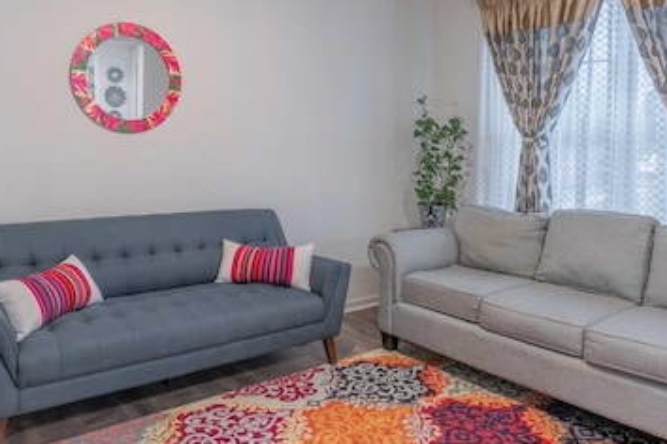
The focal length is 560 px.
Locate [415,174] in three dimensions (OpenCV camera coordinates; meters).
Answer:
(0.68, -0.41, 4.74)

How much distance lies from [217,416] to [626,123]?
116 inches

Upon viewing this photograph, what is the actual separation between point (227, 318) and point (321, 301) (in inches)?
23.6

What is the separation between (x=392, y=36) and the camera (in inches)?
179

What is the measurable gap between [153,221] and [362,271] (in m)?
1.89

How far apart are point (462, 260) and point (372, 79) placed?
5.33 ft

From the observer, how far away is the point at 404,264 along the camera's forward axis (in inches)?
138

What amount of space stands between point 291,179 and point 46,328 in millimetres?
2000

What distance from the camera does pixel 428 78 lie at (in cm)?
479

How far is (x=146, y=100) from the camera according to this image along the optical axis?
11.0 feet

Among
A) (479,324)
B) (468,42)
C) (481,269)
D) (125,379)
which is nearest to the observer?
(125,379)

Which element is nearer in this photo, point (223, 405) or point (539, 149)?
point (223, 405)

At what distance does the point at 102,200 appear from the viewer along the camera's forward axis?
3.28 meters

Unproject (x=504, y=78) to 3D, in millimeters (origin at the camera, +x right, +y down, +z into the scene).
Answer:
(1250, -1067, 4120)

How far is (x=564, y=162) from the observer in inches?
153

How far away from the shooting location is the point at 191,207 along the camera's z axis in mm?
3637

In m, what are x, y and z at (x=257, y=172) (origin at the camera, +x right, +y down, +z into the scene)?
(-0.53, -0.35, 3.90)

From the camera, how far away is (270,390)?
118 inches

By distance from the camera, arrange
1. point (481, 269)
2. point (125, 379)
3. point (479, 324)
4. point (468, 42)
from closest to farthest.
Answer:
point (125, 379)
point (479, 324)
point (481, 269)
point (468, 42)

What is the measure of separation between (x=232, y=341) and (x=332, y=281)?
67cm

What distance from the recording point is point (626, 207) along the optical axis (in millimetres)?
3578

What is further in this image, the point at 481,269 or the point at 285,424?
the point at 481,269

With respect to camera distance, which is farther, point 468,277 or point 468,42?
point 468,42
